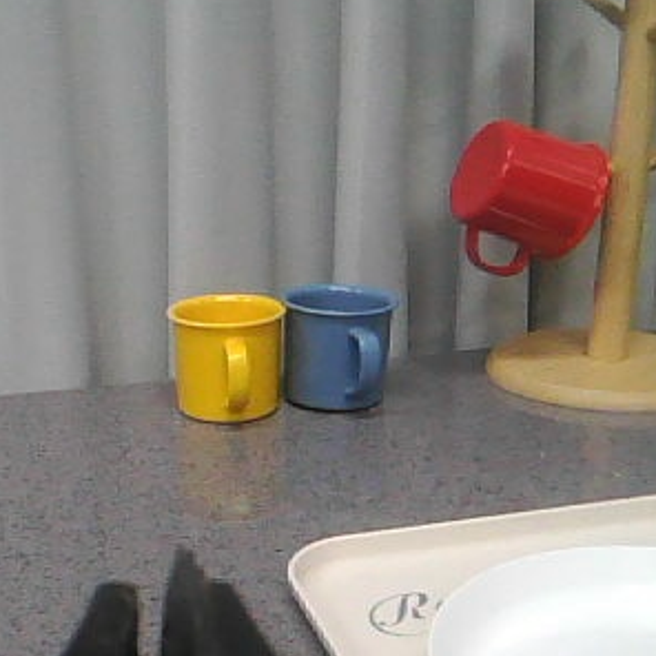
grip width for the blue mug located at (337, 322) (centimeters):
6.5
